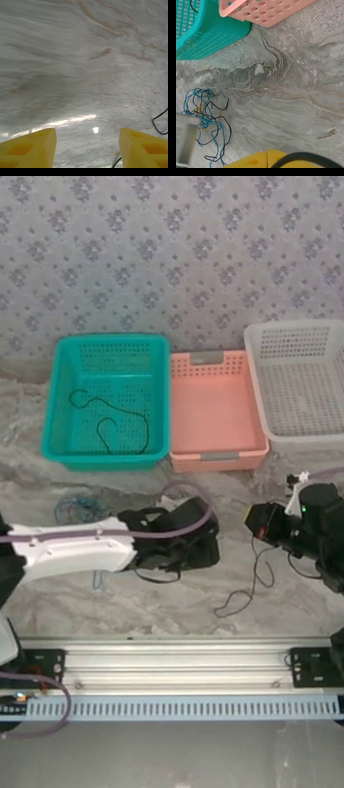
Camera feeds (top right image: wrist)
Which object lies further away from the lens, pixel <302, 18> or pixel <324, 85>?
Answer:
Pixel <302, 18>.
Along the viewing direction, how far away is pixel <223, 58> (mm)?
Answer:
Around 401mm.
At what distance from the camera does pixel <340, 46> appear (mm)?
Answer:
Around 211mm.
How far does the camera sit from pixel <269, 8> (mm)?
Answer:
Around 247mm.
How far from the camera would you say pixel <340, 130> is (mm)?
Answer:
Around 197mm.
